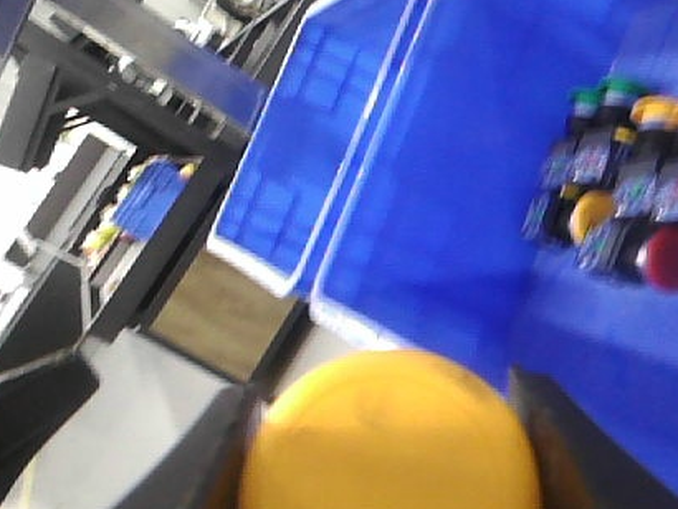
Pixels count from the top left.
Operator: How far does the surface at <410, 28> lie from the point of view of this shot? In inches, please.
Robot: I'd say 24.9in.
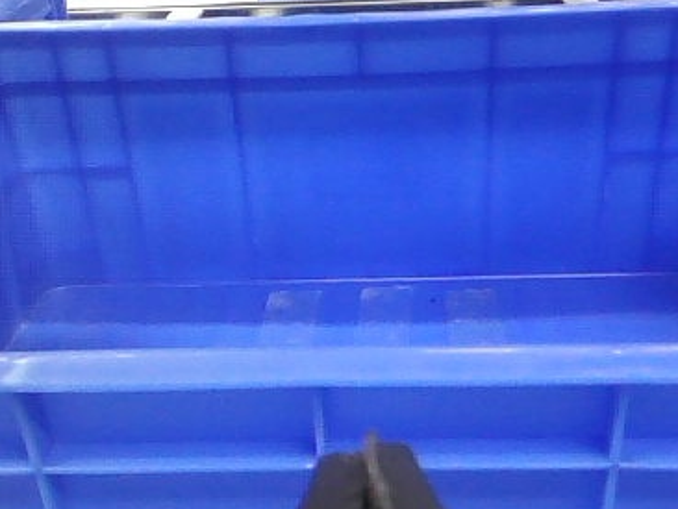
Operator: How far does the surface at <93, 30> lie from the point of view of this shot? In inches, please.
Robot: I'd say 19.3in.
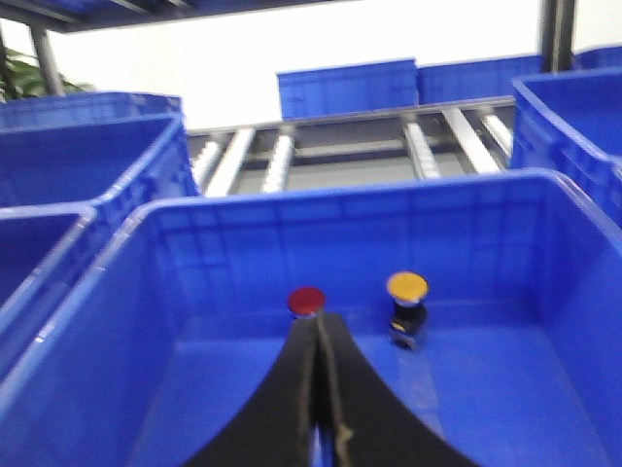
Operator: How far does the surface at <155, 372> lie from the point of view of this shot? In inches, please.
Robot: I'd say 19.4in.
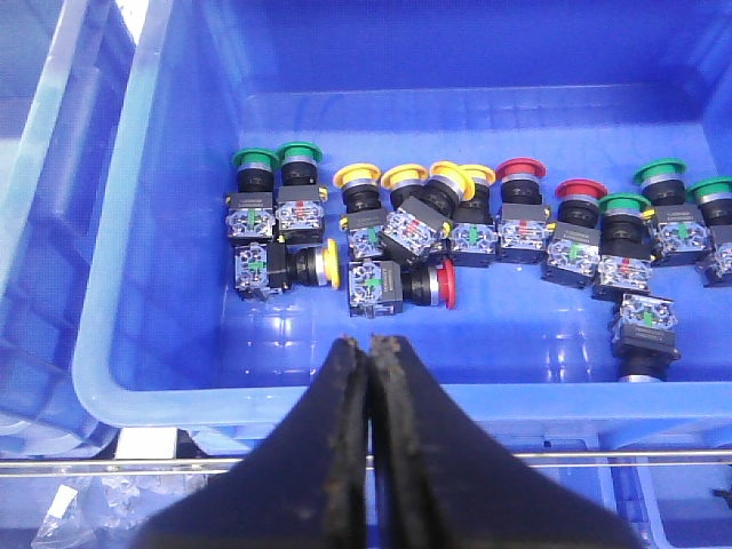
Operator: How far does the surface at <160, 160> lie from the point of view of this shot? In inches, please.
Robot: I'd say 12.3in.
